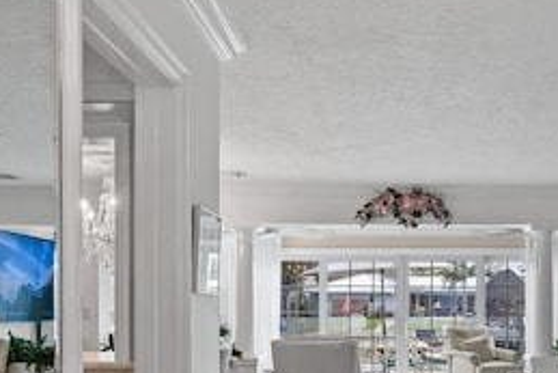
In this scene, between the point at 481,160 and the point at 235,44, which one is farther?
the point at 481,160

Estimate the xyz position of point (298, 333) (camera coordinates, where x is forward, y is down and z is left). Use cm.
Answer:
(1092, 202, -27)

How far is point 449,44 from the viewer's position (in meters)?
3.50

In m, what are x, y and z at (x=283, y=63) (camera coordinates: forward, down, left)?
(3.92, -0.57, -0.04)

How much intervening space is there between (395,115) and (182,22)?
2.19m

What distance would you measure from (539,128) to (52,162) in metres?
4.03

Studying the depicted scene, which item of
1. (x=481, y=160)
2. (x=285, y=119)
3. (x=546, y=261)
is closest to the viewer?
(x=285, y=119)

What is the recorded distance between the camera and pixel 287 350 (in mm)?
7212

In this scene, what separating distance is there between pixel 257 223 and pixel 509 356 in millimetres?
4051

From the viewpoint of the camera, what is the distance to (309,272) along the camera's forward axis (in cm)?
1105

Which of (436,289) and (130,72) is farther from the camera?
(436,289)

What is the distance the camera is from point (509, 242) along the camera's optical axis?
10.6m

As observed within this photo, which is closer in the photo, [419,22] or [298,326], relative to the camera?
[419,22]

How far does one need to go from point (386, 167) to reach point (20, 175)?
5286 millimetres

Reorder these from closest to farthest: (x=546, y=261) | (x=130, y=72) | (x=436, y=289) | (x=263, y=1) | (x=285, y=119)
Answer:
(x=130, y=72)
(x=263, y=1)
(x=285, y=119)
(x=546, y=261)
(x=436, y=289)

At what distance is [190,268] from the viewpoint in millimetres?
2825

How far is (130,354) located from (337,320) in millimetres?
7846

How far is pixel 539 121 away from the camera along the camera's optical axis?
4.89m

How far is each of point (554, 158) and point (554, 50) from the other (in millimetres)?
2763

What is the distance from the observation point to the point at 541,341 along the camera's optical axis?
25.4 ft

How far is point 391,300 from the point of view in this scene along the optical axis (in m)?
10.9

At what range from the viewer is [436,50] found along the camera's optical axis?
360 cm

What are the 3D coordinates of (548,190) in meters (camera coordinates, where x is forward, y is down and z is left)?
(7.67, 0.03, -2.67)
